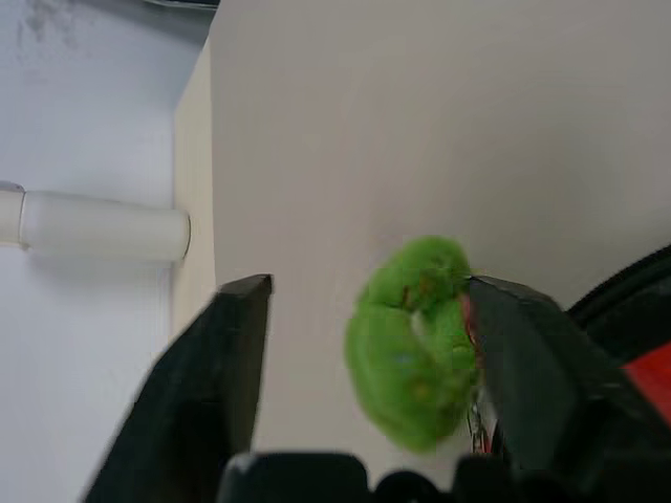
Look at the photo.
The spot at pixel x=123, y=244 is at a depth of 0.560 m.
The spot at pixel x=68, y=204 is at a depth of 0.505 m.
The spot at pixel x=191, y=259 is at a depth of 0.549 m.
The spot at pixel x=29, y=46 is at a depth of 0.663 m.
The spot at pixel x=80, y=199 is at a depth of 0.517 m.
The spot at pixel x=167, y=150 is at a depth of 0.723 m.
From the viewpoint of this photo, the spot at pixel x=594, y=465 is 0.067 m away.
